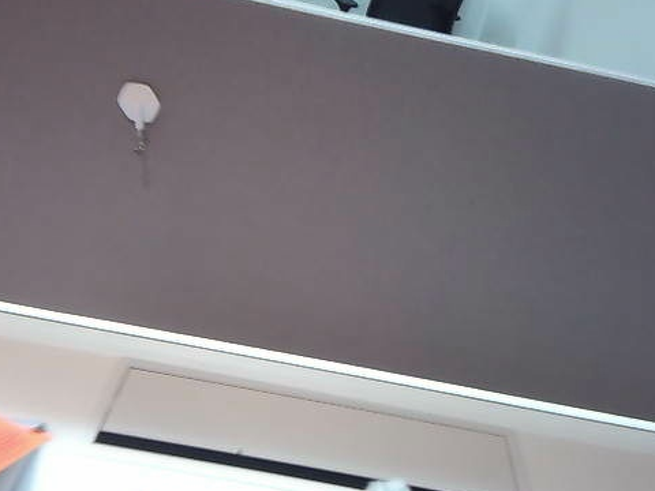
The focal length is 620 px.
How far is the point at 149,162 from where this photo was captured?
1.657 ft

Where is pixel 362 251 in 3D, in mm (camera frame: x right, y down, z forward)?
(30, 5, 538)

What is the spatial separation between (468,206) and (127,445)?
0.346 meters

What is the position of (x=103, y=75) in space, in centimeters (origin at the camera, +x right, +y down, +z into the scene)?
(-16.7, -12.7, 46.8)

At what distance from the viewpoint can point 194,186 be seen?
1.686 ft

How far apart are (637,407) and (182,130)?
0.509 m

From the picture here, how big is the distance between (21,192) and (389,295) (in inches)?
13.01

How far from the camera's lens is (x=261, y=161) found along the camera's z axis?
0.498 metres

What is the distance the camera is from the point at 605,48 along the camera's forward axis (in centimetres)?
207.6

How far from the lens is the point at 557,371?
0.600 meters

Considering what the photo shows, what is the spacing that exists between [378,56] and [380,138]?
0.202 ft

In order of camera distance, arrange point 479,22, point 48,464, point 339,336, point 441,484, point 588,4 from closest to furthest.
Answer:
point 48,464, point 441,484, point 339,336, point 588,4, point 479,22

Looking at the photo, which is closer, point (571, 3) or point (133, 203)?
point (133, 203)

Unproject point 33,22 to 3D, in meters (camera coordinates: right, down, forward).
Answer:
(-0.210, -0.159, 0.450)

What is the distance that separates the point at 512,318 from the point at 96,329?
404 mm

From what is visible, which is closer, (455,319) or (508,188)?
(508,188)

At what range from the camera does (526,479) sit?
22.31 inches

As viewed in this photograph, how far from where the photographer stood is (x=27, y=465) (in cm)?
48.2

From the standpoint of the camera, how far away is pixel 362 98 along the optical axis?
46.4cm

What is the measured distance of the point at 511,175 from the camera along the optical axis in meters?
0.490

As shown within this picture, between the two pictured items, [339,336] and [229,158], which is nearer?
[229,158]

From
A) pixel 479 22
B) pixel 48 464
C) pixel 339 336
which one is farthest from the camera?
pixel 479 22

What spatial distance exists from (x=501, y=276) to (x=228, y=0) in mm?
314
